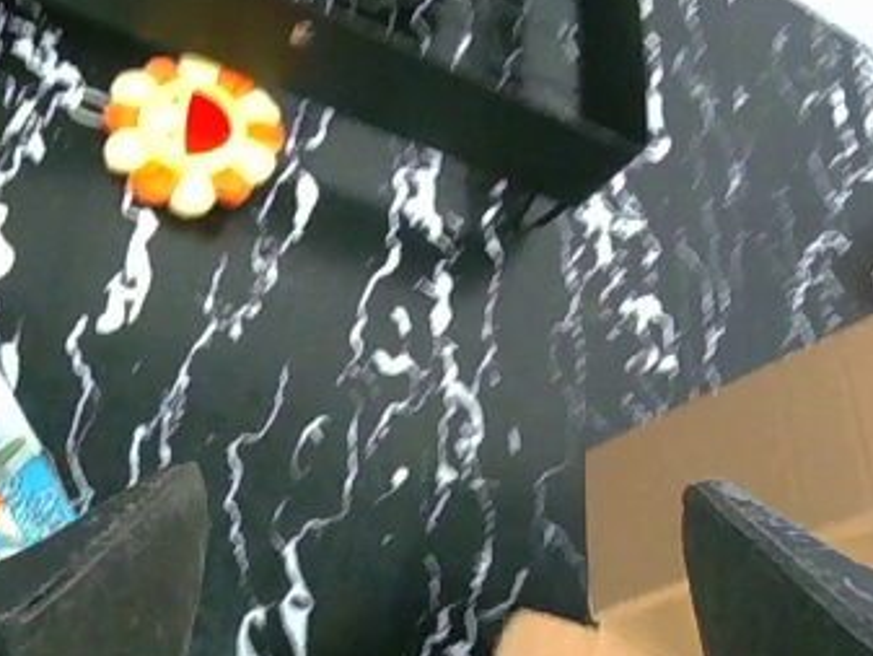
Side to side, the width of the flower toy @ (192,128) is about 66 millimetres.
